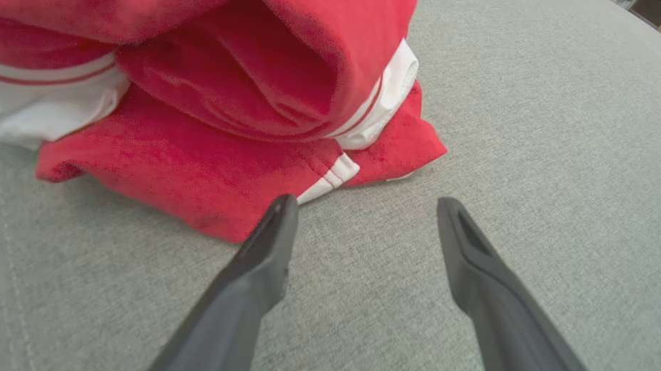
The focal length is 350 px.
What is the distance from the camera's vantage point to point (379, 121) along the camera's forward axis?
0.161m

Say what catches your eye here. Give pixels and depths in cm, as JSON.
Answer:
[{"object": "seat", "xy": [540, 135], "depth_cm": 26.1}, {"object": "clothing", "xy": [202, 77], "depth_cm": 11.9}]

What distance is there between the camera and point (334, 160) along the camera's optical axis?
0.538 ft

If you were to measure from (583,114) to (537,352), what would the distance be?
323mm

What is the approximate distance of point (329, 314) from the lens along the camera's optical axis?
14.8 centimetres

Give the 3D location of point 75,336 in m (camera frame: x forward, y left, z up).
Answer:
(0.137, 0.096, -0.057)

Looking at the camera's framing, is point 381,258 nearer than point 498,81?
Yes

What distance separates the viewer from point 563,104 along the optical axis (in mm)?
303

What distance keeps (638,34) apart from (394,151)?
671 mm

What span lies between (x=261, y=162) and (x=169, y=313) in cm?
6.9

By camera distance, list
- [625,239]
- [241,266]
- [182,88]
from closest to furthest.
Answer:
1. [241,266]
2. [182,88]
3. [625,239]

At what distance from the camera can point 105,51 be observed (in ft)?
0.406

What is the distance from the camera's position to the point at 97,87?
0.136 meters

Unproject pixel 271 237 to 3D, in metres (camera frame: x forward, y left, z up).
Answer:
(0.091, 0.015, -0.013)

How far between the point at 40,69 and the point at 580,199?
0.295 m

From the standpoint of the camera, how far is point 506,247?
0.187 m

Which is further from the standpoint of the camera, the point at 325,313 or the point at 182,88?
the point at 325,313

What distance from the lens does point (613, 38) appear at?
0.490 m
